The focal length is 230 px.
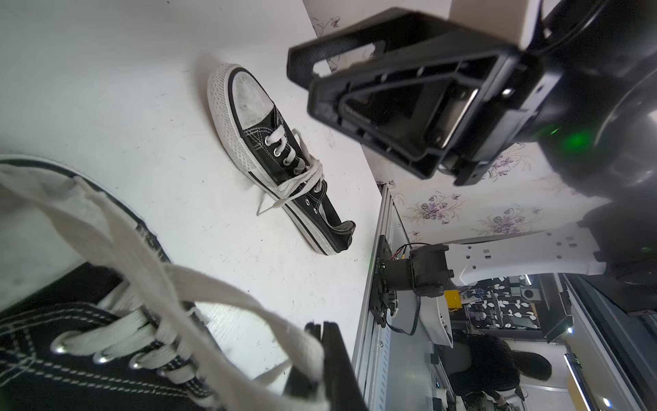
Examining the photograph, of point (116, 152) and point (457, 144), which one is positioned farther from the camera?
point (116, 152)

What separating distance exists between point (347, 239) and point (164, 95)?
0.251 meters

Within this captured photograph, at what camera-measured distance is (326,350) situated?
0.252 ft

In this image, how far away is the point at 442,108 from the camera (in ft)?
0.380

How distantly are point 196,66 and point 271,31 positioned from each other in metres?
0.185

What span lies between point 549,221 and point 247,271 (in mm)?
870

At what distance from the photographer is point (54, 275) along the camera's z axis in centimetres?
9.8

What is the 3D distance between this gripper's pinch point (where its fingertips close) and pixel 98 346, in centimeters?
10.1

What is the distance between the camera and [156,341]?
0.119 meters

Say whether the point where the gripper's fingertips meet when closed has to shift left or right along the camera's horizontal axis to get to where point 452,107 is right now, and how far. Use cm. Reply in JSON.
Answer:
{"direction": "right", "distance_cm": 6.3}

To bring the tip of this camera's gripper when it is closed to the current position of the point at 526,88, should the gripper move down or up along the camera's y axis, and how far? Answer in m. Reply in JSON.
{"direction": "up", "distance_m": 0.100}

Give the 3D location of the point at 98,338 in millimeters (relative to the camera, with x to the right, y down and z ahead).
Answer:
(-100, 57, 102)

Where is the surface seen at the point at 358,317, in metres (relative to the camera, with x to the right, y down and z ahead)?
(0.059, 0.187, 0.400)

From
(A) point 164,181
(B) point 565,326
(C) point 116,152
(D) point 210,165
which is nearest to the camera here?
(C) point 116,152

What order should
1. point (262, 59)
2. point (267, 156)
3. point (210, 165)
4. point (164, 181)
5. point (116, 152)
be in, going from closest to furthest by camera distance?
point (116, 152)
point (164, 181)
point (210, 165)
point (267, 156)
point (262, 59)

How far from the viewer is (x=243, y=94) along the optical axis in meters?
0.214

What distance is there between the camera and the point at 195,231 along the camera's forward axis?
188 millimetres

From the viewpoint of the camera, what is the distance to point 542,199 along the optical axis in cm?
65.5

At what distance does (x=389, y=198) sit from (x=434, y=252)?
0.311 meters

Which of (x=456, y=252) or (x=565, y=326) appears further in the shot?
(x=565, y=326)

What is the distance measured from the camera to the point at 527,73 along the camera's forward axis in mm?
107

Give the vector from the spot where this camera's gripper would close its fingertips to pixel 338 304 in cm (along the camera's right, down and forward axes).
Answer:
(2.1, 9.7, 25.8)

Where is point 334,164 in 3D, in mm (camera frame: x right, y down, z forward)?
(19, -67, 443)

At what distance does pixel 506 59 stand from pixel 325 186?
208 mm

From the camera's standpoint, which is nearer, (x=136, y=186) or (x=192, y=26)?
(x=136, y=186)

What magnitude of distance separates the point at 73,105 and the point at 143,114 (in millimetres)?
38

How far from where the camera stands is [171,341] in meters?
0.121
